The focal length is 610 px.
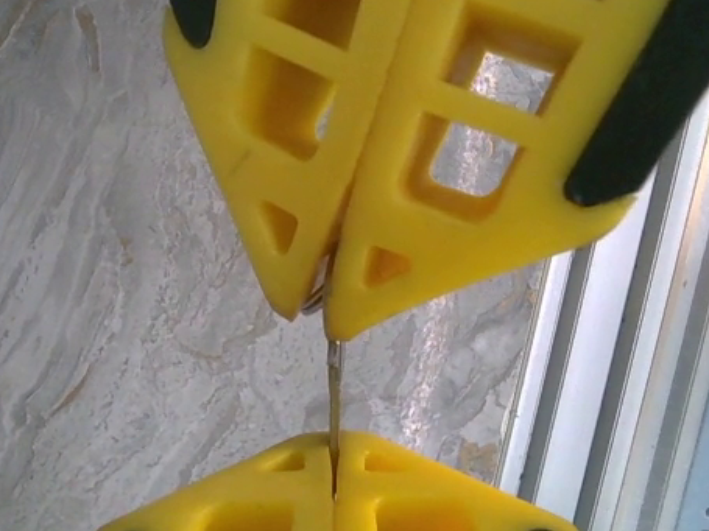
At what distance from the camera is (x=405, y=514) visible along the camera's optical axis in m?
0.073

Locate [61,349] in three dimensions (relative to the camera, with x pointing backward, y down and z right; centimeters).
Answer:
(-22.8, 3.2, -11.3)

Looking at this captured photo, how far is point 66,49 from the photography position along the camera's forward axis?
211mm

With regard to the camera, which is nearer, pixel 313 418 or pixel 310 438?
pixel 310 438

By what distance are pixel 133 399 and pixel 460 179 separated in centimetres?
15.5

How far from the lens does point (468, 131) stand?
9.52 inches

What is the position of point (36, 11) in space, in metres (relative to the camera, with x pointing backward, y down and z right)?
(-0.207, -0.091, -0.114)

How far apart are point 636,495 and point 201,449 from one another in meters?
0.190

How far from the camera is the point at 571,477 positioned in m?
0.273

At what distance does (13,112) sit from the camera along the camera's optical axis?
8.29 inches

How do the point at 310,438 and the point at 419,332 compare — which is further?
the point at 419,332

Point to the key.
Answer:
(334,371)

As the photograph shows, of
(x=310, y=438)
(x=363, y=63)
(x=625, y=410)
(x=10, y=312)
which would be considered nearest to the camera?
(x=363, y=63)

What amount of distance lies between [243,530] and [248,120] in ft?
0.158

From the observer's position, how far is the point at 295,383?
0.808 ft

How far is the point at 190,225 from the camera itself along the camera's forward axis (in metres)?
0.229

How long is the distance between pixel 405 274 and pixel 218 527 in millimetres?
37

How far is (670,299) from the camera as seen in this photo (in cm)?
26.5
